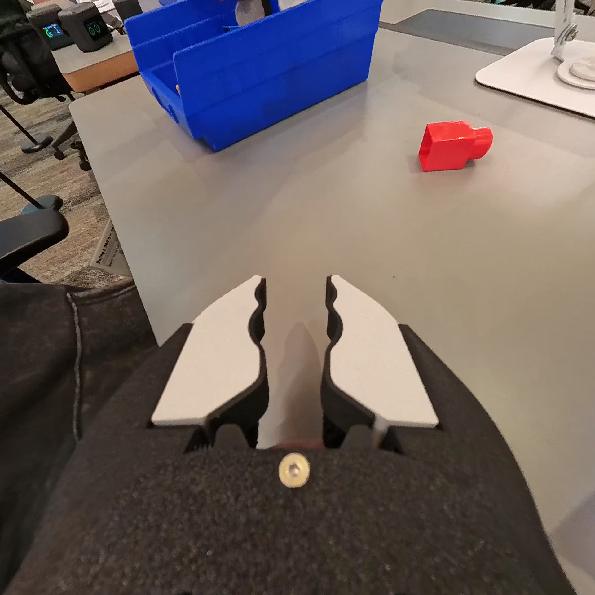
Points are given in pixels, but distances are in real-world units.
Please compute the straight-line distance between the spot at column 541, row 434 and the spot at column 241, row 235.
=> roughly 261 millimeters
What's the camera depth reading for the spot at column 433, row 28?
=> roughly 449 millimeters
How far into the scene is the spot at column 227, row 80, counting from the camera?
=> roughly 278 millimeters
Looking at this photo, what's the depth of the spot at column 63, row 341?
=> roughly 268 millimeters
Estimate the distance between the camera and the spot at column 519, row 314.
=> roughly 174 millimeters
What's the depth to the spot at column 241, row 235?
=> roughly 250 millimeters
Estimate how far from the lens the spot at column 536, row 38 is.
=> roughly 375 millimeters
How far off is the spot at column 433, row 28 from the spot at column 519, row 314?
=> roughly 574 millimeters
